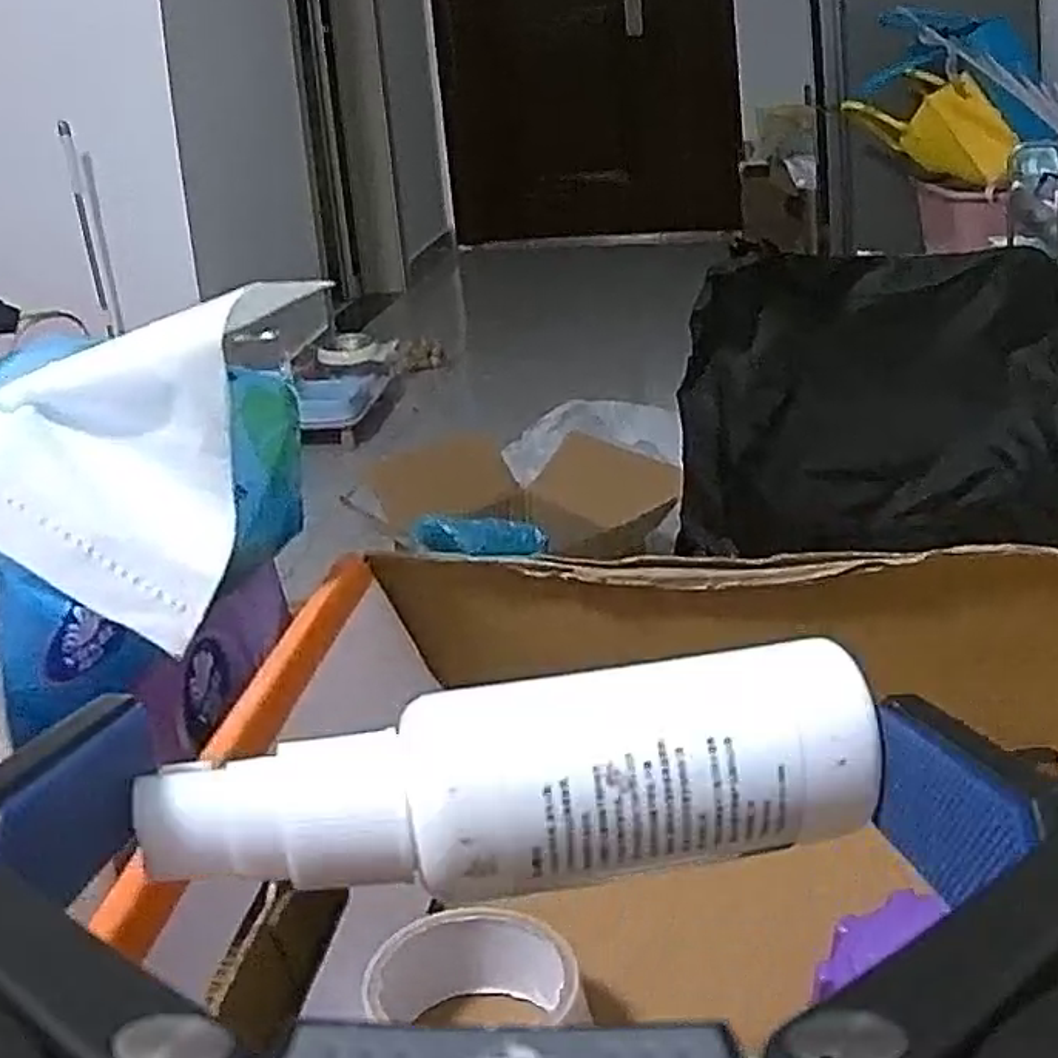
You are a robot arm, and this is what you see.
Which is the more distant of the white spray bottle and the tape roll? tape roll
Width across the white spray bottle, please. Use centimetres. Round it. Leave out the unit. 3
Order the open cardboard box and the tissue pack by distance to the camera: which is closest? tissue pack
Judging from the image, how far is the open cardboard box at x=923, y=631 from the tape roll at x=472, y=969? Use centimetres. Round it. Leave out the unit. 14
